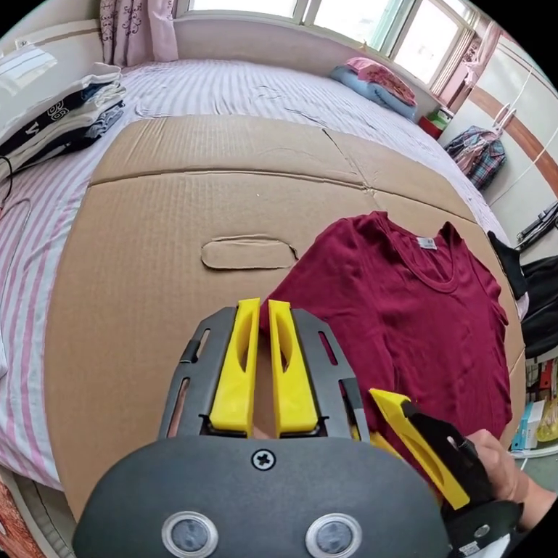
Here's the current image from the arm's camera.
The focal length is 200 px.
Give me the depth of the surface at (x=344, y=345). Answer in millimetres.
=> It's 224 mm away.
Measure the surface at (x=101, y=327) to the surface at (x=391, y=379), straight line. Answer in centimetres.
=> My estimate is 36.5 cm.
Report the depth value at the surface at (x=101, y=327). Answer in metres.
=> I'd estimate 0.173 m.
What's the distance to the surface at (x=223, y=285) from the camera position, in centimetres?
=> Estimated at 23.8 cm.
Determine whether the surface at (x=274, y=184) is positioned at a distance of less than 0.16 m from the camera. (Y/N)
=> N
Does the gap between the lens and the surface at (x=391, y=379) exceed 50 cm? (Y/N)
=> N
